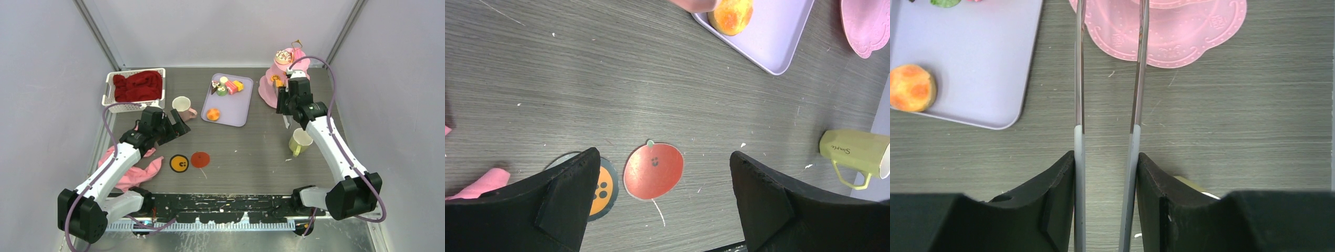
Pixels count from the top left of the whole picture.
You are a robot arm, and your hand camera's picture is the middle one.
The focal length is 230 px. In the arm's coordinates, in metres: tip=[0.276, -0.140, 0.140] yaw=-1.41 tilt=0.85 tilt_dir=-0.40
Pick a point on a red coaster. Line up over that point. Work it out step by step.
Red coaster: at (653, 171)
Spot straight below the gripper: (607, 125)
Gap right in the image ≈ 0.058 m
Gap up in the image ≈ -0.066 m
Image right, in the arm's axes = (cos(yaw), sin(yaw)) = (cos(-1.41), sin(-1.41)) = (0.160, -0.987)
Image up, in the arm's axes = (-sin(yaw), cos(yaw)) = (0.987, 0.160)
Move = gap right × image right + gap up × image up = 0.058 × (0.160, -0.987) + (-0.066) × (0.987, 0.160) = (-0.056, -0.068) m
Target = tip + move = (0.276, -0.140) + (-0.056, -0.068) = (0.220, -0.208) m
Length of the move = √((-0.056)² + (-0.068)²) = 0.088 m
Lined up before the move (within 0.02 m)? 0.088 ≥ 0.02, so no
